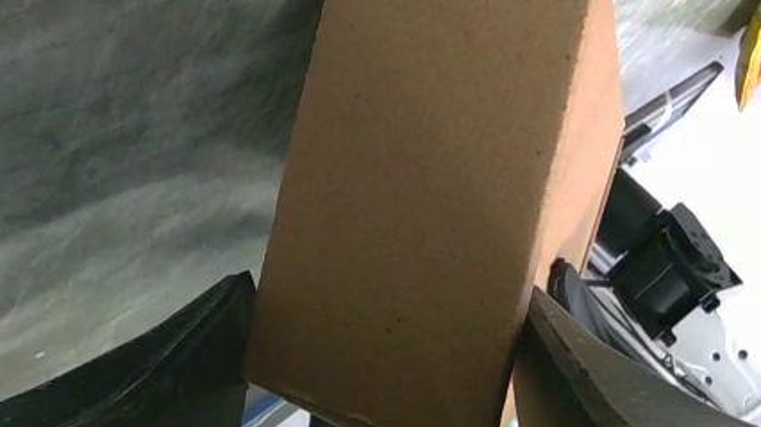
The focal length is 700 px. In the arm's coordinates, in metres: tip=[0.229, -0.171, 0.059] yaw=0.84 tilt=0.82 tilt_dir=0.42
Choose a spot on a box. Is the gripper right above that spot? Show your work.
Box: at (456, 138)
Going straight down, the gripper lands at: (231, 136)
Gap right in the picture ≈ 0.024 m
Gap up in the picture ≈ 0.031 m
Picture right, in the arm's axes = (cos(yaw), sin(yaw)) = (cos(0.84), sin(0.84)) = (0.667, 0.745)
Picture up, in the arm's axes = (-sin(yaw), cos(yaw)) = (-0.745, 0.667)
Move = gap right * picture right + gap up * picture up = 0.024 * (0.667, 0.745) + 0.031 * (-0.745, 0.667) = (-0.007, 0.039) m
Target = tip + move = (0.229, -0.171) + (-0.007, 0.039) = (0.222, -0.132) m
Distance to move = sqrt((-0.007)^2 + 0.039^2) = 0.040 m
Lined up (within 0.02 m)? 0.040 >= 0.02, so no
